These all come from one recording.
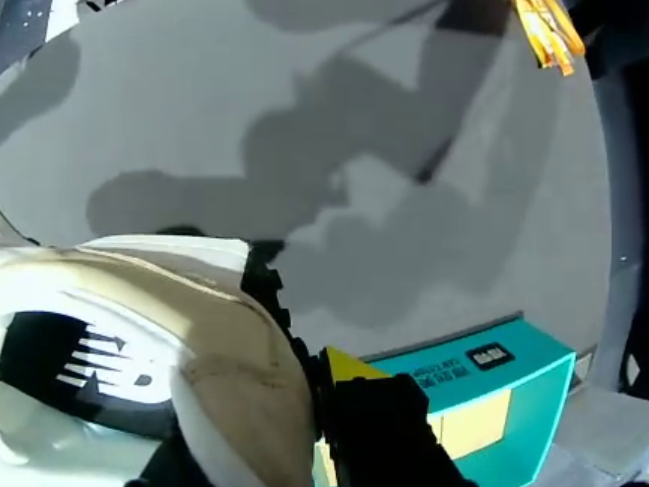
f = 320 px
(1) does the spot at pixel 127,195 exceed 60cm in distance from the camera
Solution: no
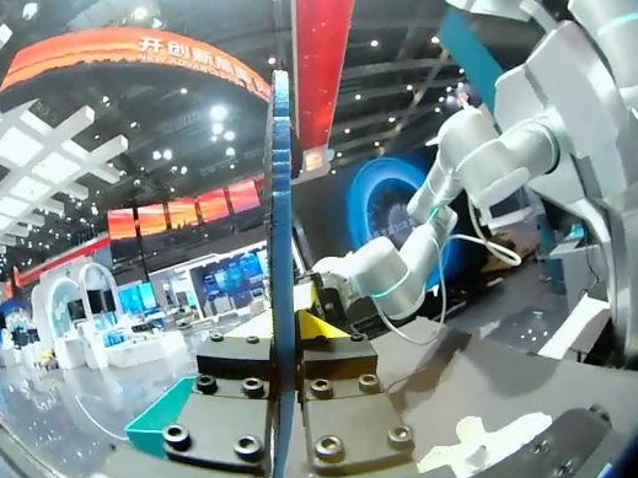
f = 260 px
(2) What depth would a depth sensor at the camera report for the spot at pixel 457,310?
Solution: Approximately 265.8cm.
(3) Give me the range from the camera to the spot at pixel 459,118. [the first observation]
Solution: The camera is 38.5cm from the spot at pixel 459,118.
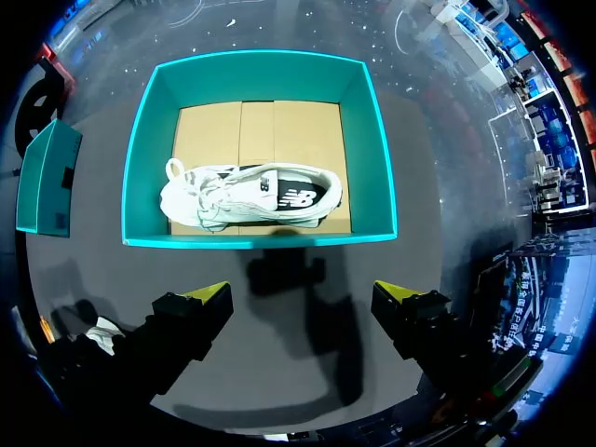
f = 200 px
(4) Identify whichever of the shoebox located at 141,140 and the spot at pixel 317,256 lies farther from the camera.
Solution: The spot at pixel 317,256.
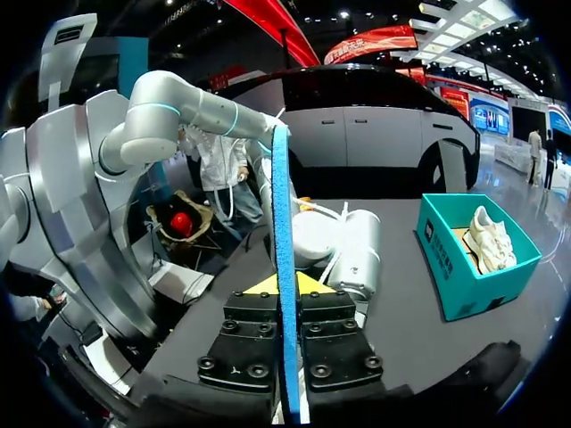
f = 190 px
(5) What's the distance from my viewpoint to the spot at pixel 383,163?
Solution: Roughly 218.4cm.
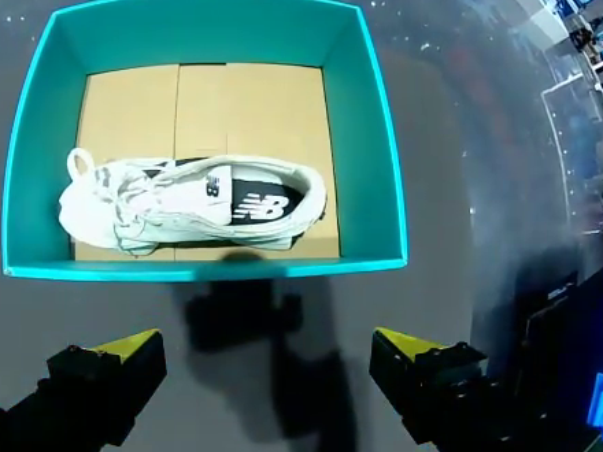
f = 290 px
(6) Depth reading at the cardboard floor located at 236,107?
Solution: Looks like 35.7cm.
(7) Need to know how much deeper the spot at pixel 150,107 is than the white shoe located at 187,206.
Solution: Roughly 8.8cm farther from the camera.
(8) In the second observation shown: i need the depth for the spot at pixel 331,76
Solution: It's about 437.7cm away.
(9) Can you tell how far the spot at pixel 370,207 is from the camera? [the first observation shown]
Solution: 39.5cm, roughly.
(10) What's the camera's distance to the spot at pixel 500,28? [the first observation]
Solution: Maybe 36.5cm.
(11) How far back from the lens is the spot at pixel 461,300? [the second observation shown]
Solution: Close to 286.8cm.
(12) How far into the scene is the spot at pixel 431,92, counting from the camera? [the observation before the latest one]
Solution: That's 154.6cm.
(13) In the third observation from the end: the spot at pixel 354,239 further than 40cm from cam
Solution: no
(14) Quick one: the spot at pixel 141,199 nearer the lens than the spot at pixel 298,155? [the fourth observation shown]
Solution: yes
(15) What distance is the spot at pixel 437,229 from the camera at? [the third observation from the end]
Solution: Roughly 41.8cm from the viewpoint.
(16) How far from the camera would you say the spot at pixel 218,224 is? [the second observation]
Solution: Its depth is about 719.5cm.
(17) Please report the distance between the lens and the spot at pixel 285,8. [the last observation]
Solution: Maybe 26.9cm.
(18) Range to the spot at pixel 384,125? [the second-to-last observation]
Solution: The camera is 195.7cm from the spot at pixel 384,125.
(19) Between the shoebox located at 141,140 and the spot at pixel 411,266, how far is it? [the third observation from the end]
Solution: About 58.0cm apart.
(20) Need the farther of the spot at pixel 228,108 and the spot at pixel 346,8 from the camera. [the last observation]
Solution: That's the spot at pixel 228,108.
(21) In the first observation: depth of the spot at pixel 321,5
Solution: About 34.5cm.
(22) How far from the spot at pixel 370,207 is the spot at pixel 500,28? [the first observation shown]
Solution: 37.5cm
